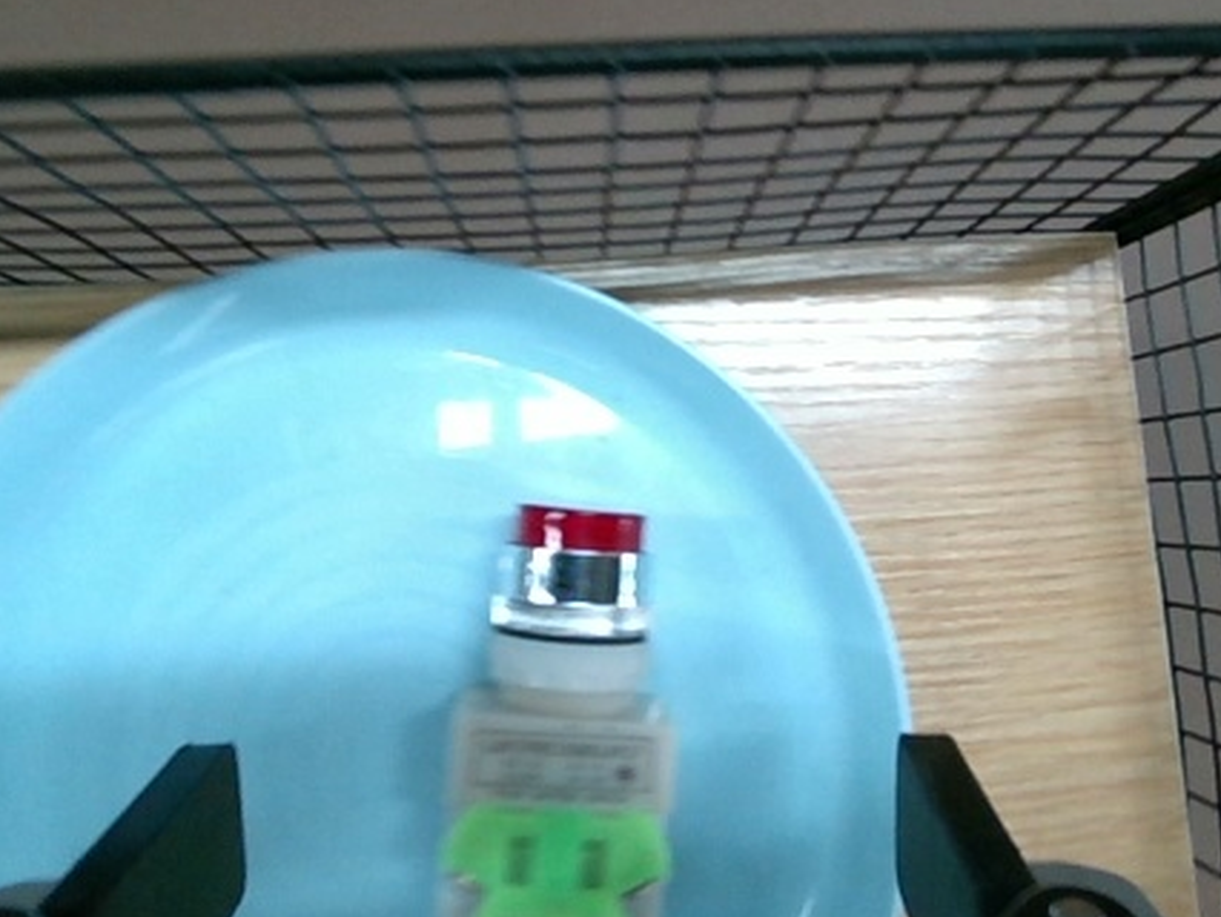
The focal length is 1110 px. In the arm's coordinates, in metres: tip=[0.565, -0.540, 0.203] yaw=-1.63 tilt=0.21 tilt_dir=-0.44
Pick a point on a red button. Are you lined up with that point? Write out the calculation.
Red button: pixel (554, 778)
Spot straight below the gripper: (573, 719)
Error right in the picture ≈ -0.003 m
Error up in the picture ≈ -0.009 m
Picture right, in the arm's axes = (cos(yaw), sin(yaw)) = (cos(-1.63), sin(-1.63)) = (-0.059, -0.998)
Picture up, in the arm's axes = (-sin(yaw), cos(yaw)) = (0.998, -0.059)
Move = error right × picture right + error up × picture up = -0.003 × (-0.059, -0.998) + (-0.009) × (0.998, -0.059) = (-0.009, 0.004) m
New position = tip + move = (0.565, -0.540) + (-0.009, 0.004) = (0.556, -0.536) m
Length of the move = √((-0.009)² + 0.004²) = 0.010 m
Lined up (within 0.02 m)? 0.010 < 0.02, so yes
